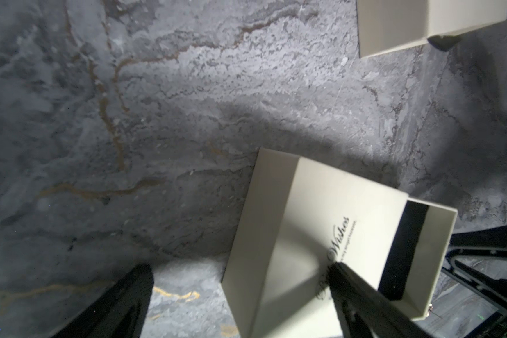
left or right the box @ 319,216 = Right.
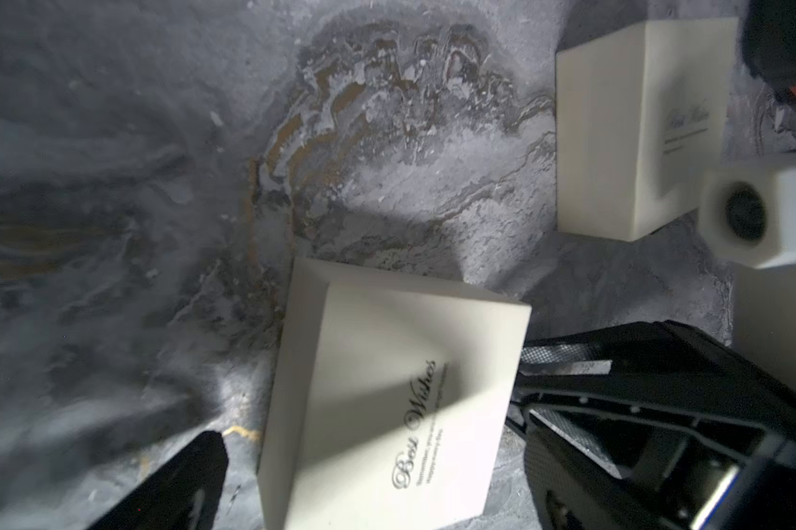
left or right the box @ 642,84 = Right.
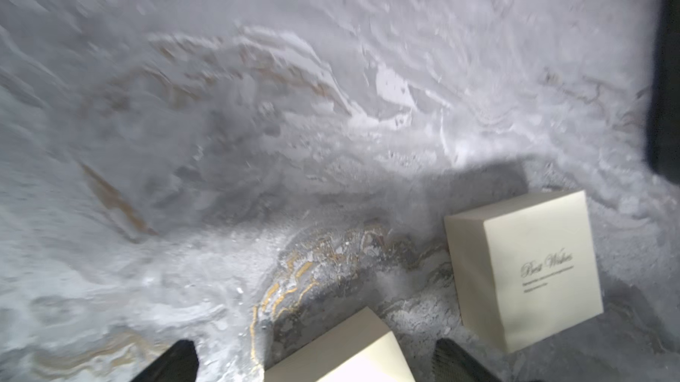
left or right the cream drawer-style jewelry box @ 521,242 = Right.
